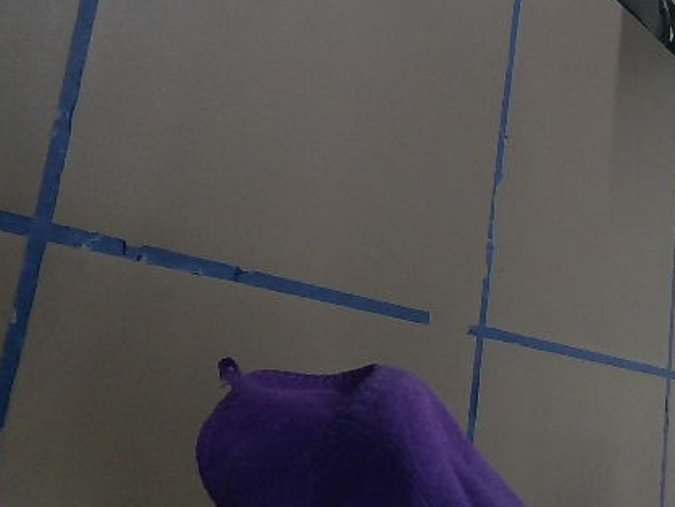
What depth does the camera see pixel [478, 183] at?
Approx. 65.0 centimetres
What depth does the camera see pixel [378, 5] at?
Approx. 55.8 centimetres
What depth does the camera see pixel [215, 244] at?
Approx. 45.3 centimetres
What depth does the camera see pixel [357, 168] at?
Approx. 54.2 centimetres
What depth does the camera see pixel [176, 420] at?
Approx. 43.4 centimetres
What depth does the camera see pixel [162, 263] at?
Approx. 42.7 centimetres
